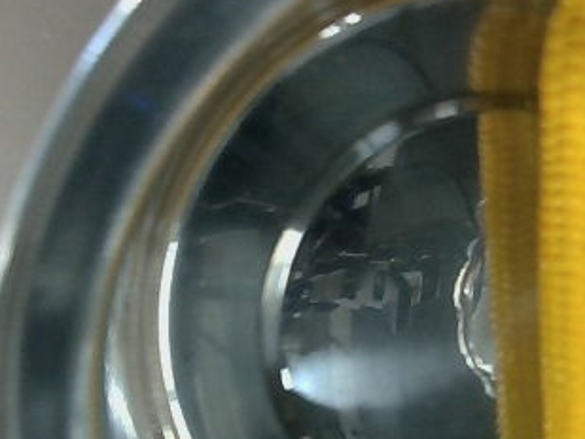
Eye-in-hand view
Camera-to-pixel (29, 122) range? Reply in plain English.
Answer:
Measured from the camera, pixel (29, 122) is 10.8in away.
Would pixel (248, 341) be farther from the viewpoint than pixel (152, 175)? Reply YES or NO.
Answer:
YES.
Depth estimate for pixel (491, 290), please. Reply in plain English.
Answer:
The estimated depth of pixel (491, 290) from the camera is 10.1in.
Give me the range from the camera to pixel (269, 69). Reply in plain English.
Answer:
In camera coordinates, pixel (269, 69) has a depth of 8.8in.
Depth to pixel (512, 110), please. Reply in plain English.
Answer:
In camera coordinates, pixel (512, 110) has a depth of 9.5in.
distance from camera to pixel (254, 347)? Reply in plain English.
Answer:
Looking through the camera, pixel (254, 347) is about 10.1in away.
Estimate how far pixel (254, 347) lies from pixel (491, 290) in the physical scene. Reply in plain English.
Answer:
Going straight from pixel (491, 290) to pixel (254, 347) covers 2.8in.
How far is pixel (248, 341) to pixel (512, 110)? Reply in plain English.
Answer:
The 3D distance between pixel (248, 341) and pixel (512, 110) comes to 3.9in.
